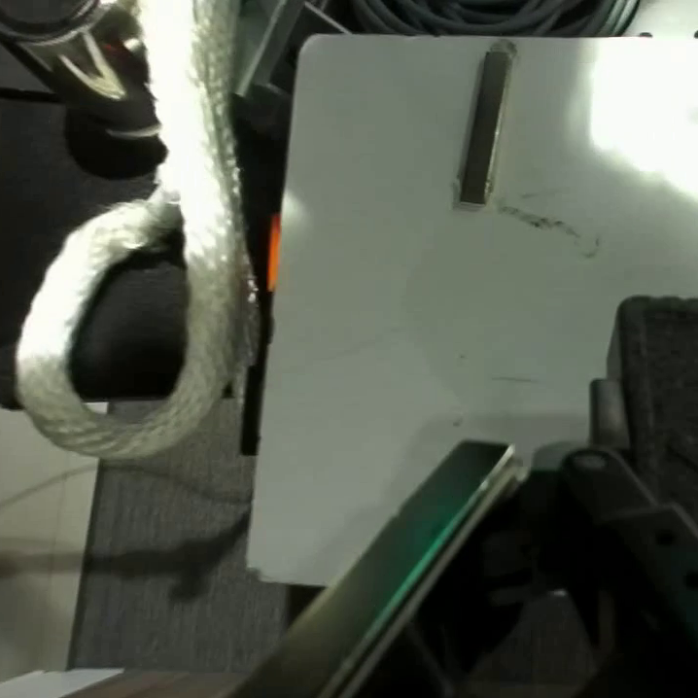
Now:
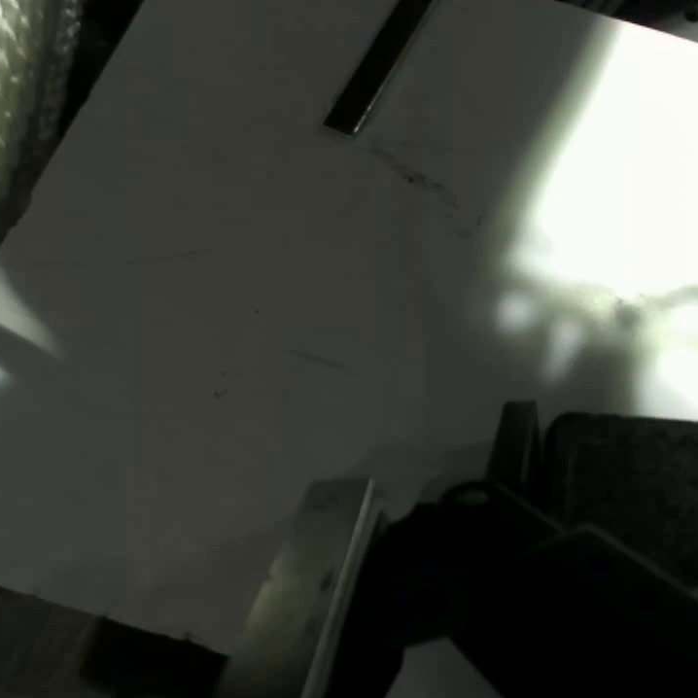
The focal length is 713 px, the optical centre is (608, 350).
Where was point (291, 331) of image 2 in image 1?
[494, 364]
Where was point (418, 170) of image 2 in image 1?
[541, 214]
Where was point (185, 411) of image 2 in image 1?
[444, 441]
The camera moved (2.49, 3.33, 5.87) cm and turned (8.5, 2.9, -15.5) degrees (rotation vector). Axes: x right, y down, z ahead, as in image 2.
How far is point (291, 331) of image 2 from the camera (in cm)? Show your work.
Match in image 1: (494, 364)
Lens distortion: small
With the camera's turn undone = (494, 364) rotated by (-8.5, -2.9, 15.5) degrees = (442, 433)
Disparity in x = 442 - 291 = 151 px
Pixels from centre = 442 - 608 = -166 px
Depth = (focal length * move right - pixels from centre * move ahead) / disparity = (713 * 2.49 - (-166) * 5.87) / 151 = (1775.37 - (-974.42)) / 151 = 2749.79 / 151 = 18.2 cm
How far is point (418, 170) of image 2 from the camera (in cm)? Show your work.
Match in image 1: (541, 214)
Lens distortion: small
With the camera's turn undone = (541, 214) rotated by (-8.5, -2.9, 15.5) degrees = (531, 302)
Disparity in y = 302 - 170 = 132 px
Pixels from centre = 302 - 350 = -48 px
Depth = (focal length * move down - pixels from centre * move ahead) / disparity = (713 * 3.33 - (-48) * 5.87) / 132 = (2374.29 - (-281.76)) / 132 = 2656.05 / 132 = 20.1 cm
